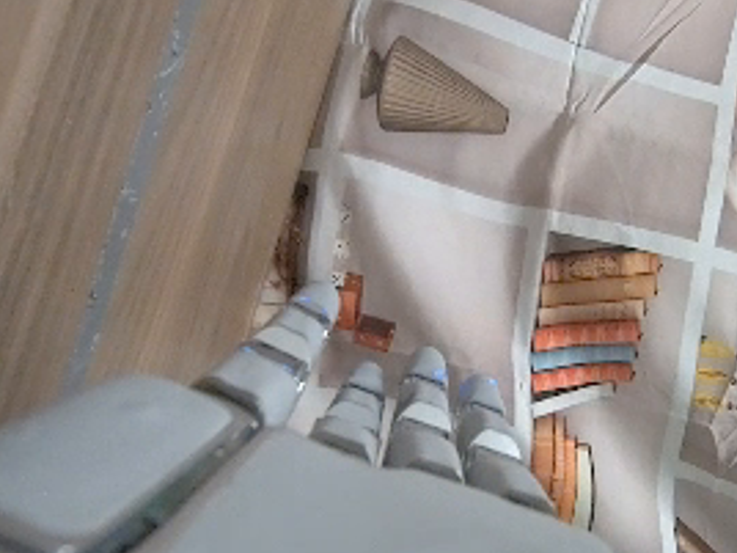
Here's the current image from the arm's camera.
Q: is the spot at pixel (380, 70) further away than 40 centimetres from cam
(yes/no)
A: yes
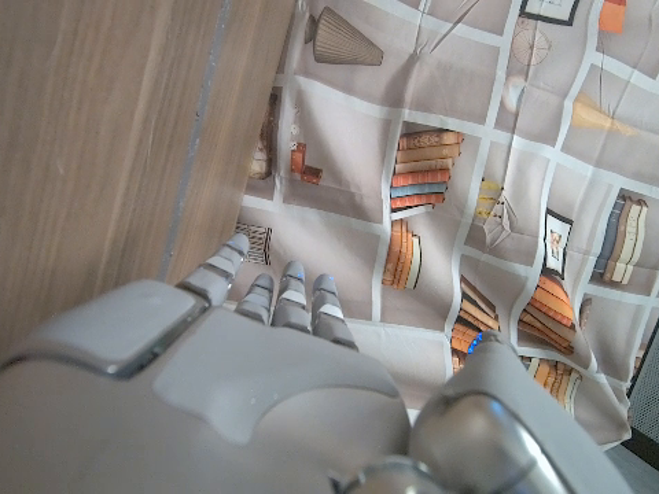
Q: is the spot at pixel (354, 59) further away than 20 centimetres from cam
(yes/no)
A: yes
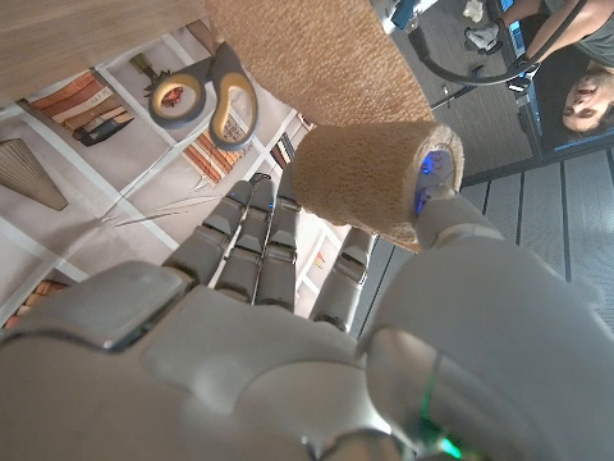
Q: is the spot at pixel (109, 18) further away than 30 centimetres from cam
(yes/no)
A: yes
